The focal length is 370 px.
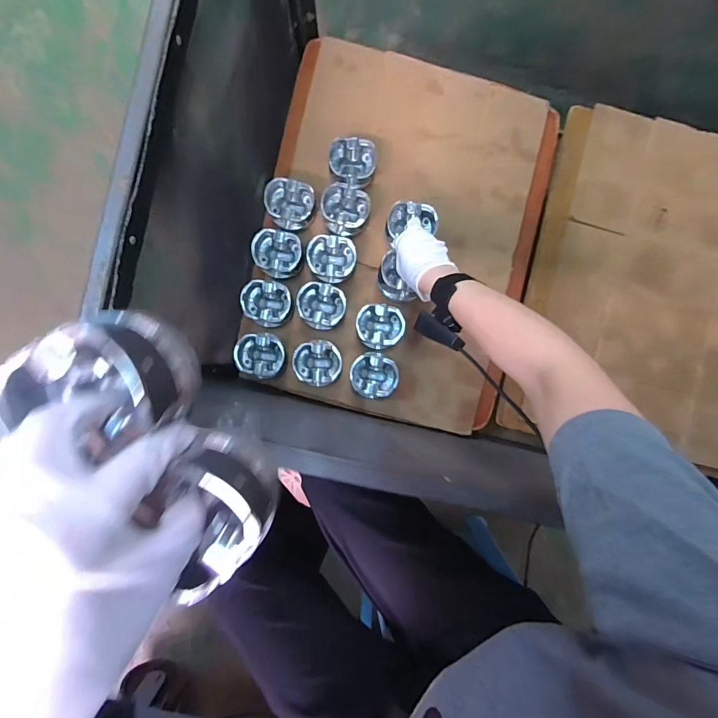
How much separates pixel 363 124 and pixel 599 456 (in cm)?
70.4

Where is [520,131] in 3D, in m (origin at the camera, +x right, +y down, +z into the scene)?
(0.306, -0.431, 0.705)

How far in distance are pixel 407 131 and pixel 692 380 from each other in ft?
2.401

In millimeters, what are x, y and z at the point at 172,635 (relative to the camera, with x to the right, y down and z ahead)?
(-499, 741, 987)

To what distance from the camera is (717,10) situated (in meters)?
0.985

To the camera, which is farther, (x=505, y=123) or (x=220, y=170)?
(x=505, y=123)

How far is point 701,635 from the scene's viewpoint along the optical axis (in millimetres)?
155

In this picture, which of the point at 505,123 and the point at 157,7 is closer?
the point at 157,7

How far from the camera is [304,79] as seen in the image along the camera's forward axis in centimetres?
71.0

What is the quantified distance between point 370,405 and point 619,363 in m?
0.488

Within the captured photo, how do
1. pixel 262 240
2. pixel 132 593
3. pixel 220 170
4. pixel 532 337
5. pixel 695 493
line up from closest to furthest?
pixel 132 593
pixel 695 493
pixel 532 337
pixel 220 170
pixel 262 240

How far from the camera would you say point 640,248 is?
72.0 cm

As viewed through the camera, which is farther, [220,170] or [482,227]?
[482,227]

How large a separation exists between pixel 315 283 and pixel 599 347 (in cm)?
55.1

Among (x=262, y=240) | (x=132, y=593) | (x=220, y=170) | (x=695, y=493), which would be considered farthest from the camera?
(x=262, y=240)

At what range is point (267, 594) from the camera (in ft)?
1.670

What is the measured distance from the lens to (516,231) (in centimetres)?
71.6

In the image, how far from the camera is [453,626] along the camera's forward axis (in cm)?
43.3

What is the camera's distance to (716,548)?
0.603 ft

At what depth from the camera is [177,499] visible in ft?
0.677

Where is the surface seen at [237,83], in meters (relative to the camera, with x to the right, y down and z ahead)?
(-0.171, -0.389, 0.532)

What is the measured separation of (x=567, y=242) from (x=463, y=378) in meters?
0.332

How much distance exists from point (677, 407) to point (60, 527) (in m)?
0.915
